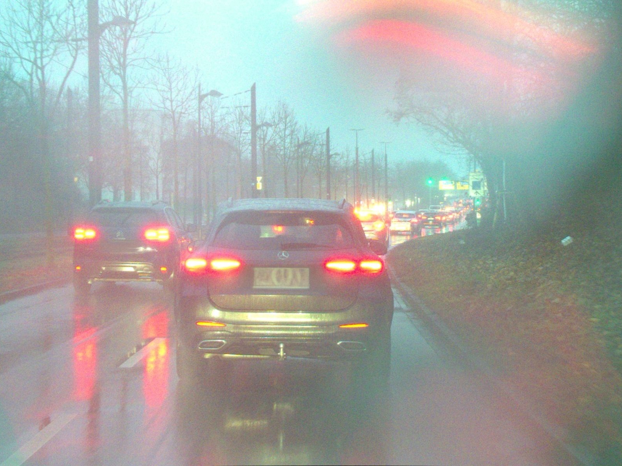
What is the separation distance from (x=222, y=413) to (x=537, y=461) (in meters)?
3.10

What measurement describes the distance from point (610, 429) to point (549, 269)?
13.1 meters

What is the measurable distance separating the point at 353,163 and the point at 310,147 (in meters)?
0.37

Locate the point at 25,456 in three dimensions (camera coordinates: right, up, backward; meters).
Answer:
(-1.75, -1.36, -8.18)

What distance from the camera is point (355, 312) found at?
34.5ft

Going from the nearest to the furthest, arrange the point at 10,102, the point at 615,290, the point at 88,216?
the point at 615,290, the point at 88,216, the point at 10,102

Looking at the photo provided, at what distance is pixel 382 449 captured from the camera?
10.4 m

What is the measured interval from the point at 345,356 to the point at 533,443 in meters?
2.07

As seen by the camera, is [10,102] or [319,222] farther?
[10,102]

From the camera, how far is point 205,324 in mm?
10462

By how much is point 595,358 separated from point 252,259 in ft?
10.2

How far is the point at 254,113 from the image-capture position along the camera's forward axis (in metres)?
10.5

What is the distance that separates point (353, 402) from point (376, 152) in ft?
6.41

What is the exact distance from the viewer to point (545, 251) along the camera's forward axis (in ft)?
71.0

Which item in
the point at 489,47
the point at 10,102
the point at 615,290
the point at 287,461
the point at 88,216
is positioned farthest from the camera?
the point at 10,102

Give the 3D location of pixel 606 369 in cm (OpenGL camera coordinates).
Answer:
(236, -108, -1061)

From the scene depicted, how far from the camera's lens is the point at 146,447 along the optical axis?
34.0ft

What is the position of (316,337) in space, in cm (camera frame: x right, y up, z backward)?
(4, -81, -1043)

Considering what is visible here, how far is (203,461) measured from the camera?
10451 mm

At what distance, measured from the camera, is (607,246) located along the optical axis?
1913 centimetres

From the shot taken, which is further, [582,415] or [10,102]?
[10,102]

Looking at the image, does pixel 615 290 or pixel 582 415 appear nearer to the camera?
pixel 582 415

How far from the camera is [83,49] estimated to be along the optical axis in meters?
30.3
